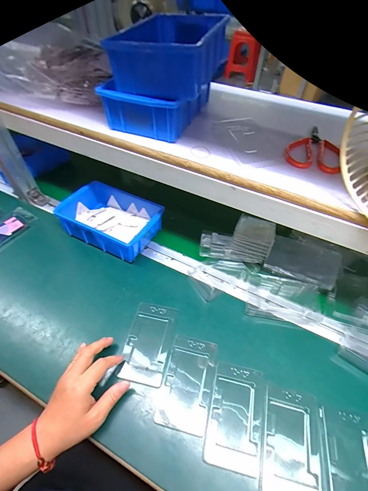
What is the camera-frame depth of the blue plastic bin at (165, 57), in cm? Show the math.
Edge pixels: (101, 44), (224, 44)
Real size parallel to the image plane ~ 19.3 cm
Apparent size = 224 - 101 = 123 px
Focal length ~ 260 px
Depth = focal length * real size / apparent size = 260 * 19.3 / 123 = 40.8 cm
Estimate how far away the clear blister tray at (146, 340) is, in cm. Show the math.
Edge pixels: (158, 305), (138, 384)
Real size parallel to the image plane ~ 13.6 cm
Apparent size = sqrt((158 - 138)**2 + (384 - 305)**2) = 81 px
Depth = focal length * real size / apparent size = 260 * 13.6 / 81 = 43.7 cm
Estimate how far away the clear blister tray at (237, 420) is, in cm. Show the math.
Edge pixels: (246, 368), (230, 471)
Real size parallel to the image plane ~ 15.1 cm
Apparent size = sqrt((246 - 230)**2 + (471 - 368)**2) = 104 px
Depth = focal length * real size / apparent size = 260 * 15.1 / 104 = 37.8 cm
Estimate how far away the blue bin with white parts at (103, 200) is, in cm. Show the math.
Edge pixels: (64, 199), (151, 240)
Real size parallel to the image plane ~ 21.5 cm
Apparent size = sqrt((151 - 64)**2 + (240 - 199)**2) = 96 px
Depth = focal length * real size / apparent size = 260 * 21.5 / 96 = 58.2 cm
